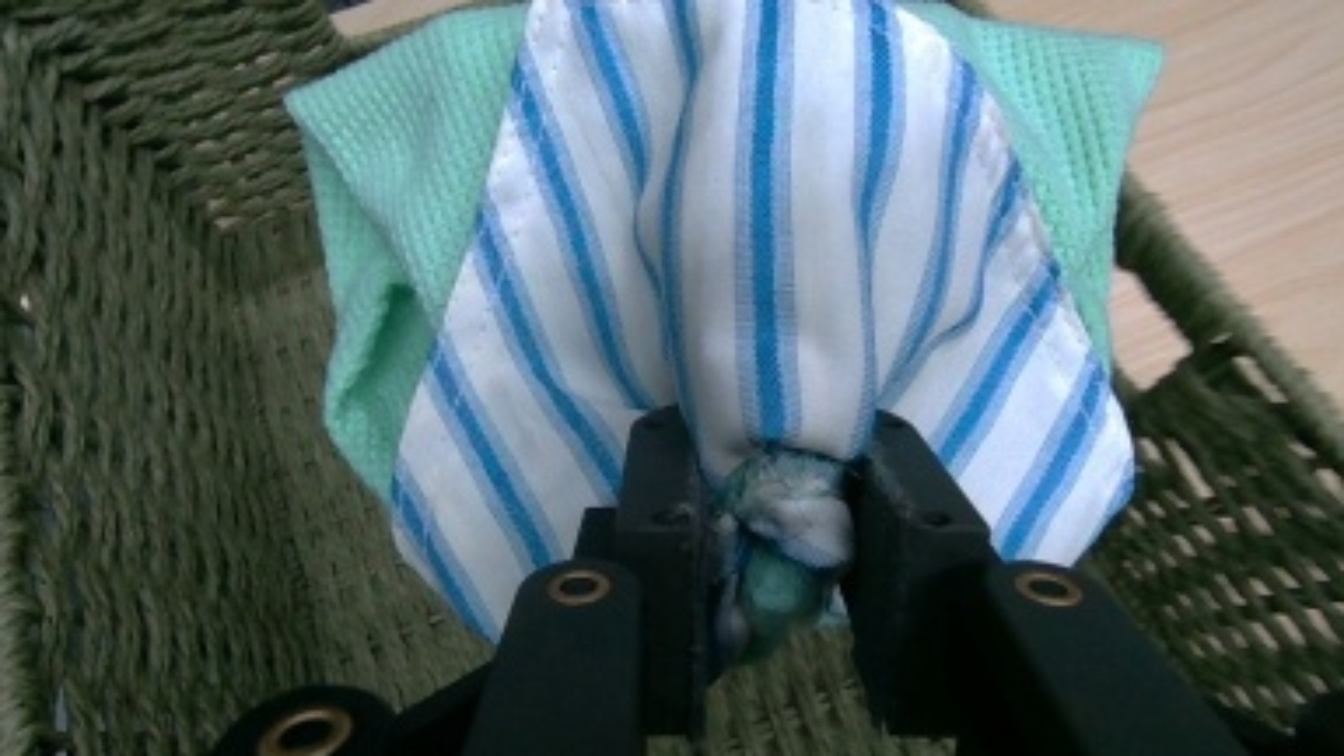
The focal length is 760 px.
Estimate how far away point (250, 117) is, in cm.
28.4
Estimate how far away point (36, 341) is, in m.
0.181
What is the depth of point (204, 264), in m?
0.296
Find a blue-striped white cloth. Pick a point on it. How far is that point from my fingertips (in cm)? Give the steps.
Where the fingertips would meet: at (765, 470), depth ≈ 11.4 cm
Blue-striped white cloth: at (757, 253), depth ≈ 8.5 cm
Ahead = object depth − fingertip depth = 8.5 − 11.4 = -2.9 cm
Right of the fingertips ≈ -0.3 cm
Down from the fingertips ≈ -2.6 cm
Straight-line distance = √(ahead² + right² + down²) = √((-2.9)² + (-0.3)² + (-2.6)²) = 3.9 cm
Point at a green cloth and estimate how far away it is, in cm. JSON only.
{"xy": [397, 117], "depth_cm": 11.6}
